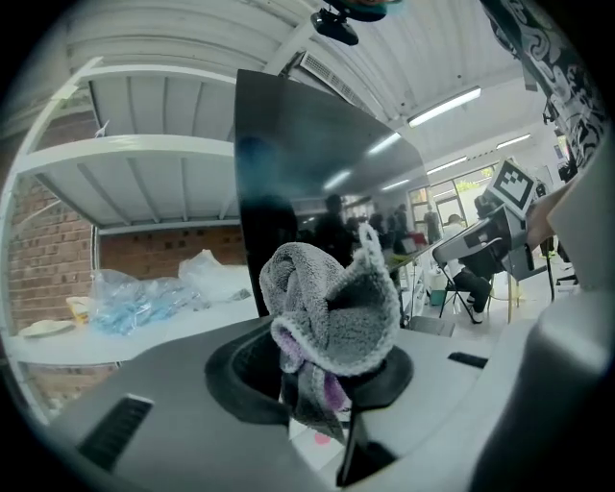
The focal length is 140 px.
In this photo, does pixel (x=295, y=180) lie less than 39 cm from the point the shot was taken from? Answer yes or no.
yes
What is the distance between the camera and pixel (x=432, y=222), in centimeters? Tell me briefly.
In this image, the depth of pixel (x=432, y=222) is roughly 62.2 cm.
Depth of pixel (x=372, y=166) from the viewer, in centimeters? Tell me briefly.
The camera is separated from pixel (x=372, y=166) by 39.6 cm.
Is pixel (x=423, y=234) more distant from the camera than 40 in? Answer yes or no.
no
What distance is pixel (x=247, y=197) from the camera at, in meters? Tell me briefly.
The distance from the camera to pixel (x=247, y=197) is 0.220 m.
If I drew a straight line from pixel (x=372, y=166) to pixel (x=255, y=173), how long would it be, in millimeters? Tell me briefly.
distance from pixel (x=372, y=166) to pixel (x=255, y=173) is roughly 356 mm
